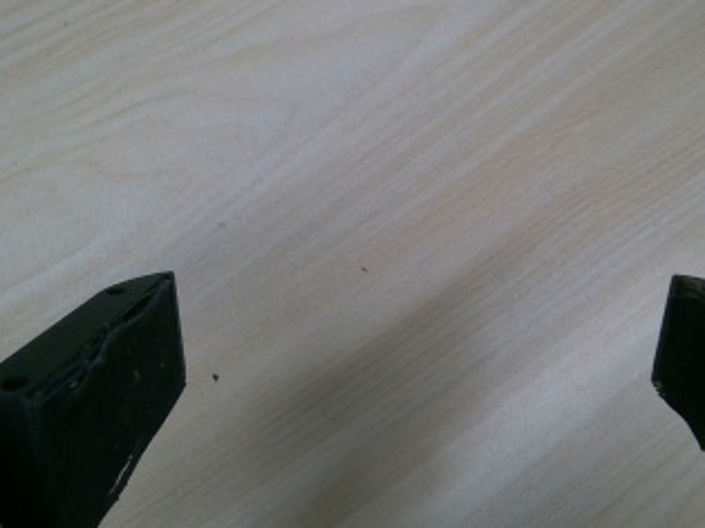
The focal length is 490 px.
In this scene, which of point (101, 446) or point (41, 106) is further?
point (41, 106)

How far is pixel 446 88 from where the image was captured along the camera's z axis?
0.513 feet

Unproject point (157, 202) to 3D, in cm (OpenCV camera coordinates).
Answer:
(-5.8, -1.8, 14.7)

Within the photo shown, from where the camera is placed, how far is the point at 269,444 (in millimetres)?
136

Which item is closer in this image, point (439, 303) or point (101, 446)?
point (101, 446)

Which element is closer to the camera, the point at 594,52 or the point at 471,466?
the point at 471,466

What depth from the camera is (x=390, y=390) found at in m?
0.139

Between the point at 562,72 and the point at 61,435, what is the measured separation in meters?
0.167

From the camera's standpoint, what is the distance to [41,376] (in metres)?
0.063

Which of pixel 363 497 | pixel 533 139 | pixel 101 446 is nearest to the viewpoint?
pixel 101 446

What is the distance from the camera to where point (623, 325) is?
0.144m

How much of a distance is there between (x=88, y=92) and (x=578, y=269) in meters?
0.161

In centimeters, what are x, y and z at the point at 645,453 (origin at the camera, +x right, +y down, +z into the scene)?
(8.6, 5.6, 13.8)

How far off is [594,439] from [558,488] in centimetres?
1.8

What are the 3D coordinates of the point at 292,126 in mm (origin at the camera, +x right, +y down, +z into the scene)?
(-19, -43, 153)

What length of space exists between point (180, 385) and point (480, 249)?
94mm

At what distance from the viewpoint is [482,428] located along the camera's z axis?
138 mm

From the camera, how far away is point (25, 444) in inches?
2.38

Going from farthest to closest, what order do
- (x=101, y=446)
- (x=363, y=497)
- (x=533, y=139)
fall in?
(x=533, y=139) > (x=363, y=497) > (x=101, y=446)

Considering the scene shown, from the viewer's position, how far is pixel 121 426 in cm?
7.6

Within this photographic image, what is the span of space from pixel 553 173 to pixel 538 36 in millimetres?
49

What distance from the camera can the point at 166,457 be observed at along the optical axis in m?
0.135

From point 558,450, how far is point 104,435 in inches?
4.71
